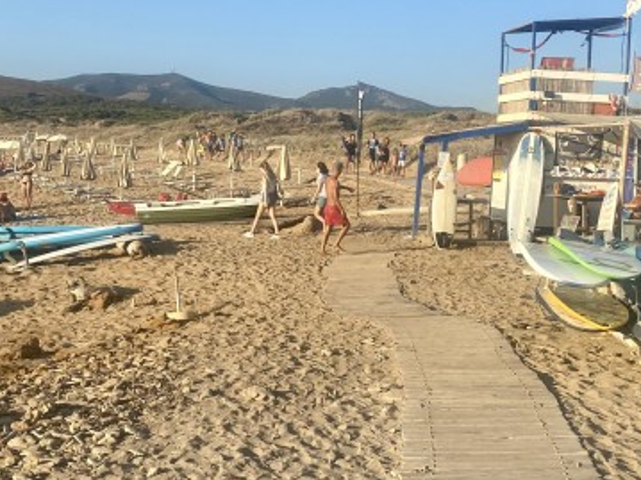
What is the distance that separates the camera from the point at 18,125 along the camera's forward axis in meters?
65.5

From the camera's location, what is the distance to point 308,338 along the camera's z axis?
8.03 meters

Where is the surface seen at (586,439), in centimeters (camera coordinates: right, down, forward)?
(171, 129, 567)

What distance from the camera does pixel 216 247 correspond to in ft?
45.4

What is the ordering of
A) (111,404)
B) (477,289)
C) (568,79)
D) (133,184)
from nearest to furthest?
1. (111,404)
2. (477,289)
3. (568,79)
4. (133,184)

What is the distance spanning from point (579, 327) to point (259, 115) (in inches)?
1998

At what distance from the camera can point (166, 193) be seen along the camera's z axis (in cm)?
2143

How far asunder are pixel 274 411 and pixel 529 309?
14.5 feet

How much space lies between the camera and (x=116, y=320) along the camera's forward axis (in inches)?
368

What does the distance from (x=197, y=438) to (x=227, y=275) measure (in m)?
6.18

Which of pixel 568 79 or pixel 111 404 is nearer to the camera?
pixel 111 404

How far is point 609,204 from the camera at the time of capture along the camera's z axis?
11116 millimetres

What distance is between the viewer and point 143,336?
8.39 m

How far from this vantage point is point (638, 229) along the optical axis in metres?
13.2

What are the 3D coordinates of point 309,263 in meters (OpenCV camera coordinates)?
(-0.16, 0.34, 12.19)

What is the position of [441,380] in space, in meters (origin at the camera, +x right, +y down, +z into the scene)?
(0.92, 1.08, 6.61)

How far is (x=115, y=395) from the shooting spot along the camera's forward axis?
6227 millimetres

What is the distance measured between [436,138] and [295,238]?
2.99 m

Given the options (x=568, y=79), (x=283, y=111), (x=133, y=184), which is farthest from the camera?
(x=283, y=111)

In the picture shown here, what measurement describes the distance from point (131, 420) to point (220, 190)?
62.4 feet

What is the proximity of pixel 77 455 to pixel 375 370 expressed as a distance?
2.76 meters

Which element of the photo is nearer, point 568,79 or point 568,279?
point 568,279
